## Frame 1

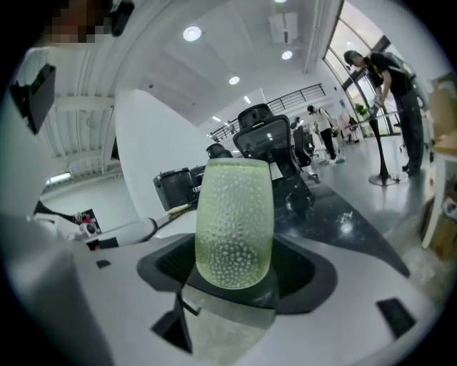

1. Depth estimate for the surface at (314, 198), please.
The depth is 227 millimeters.
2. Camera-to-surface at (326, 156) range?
Close to 2687 millimeters.
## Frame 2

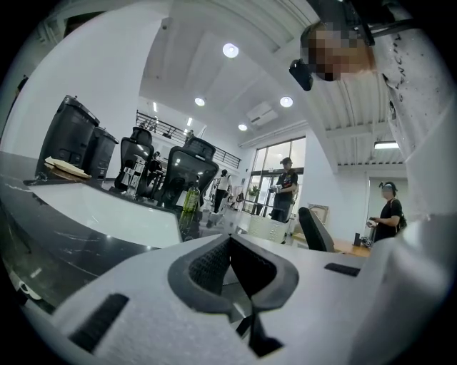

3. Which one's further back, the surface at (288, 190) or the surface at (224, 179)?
The farther one is the surface at (224, 179).
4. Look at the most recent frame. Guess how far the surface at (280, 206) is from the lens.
About 2036 millimeters.
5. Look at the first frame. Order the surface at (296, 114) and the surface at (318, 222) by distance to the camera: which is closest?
The surface at (318, 222) sits closer.
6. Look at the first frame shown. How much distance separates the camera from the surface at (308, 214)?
Its depth is about 193 millimeters.
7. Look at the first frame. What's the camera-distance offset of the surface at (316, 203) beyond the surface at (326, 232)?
The surface at (316, 203) is farther by 77 millimeters.
